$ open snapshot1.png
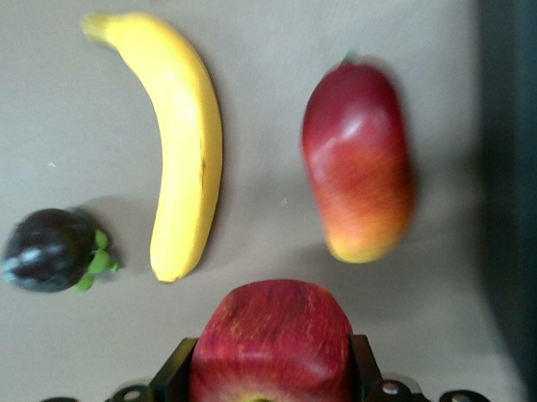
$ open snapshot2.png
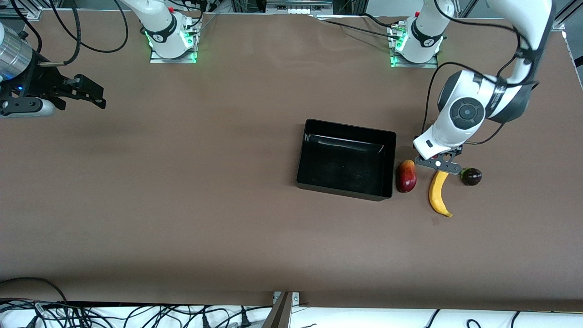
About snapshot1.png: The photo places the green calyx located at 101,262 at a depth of 29 cm.
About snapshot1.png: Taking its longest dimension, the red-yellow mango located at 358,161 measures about 12 cm.
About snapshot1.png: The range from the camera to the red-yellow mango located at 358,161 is 20 cm.
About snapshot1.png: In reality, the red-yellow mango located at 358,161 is 6 cm wide.
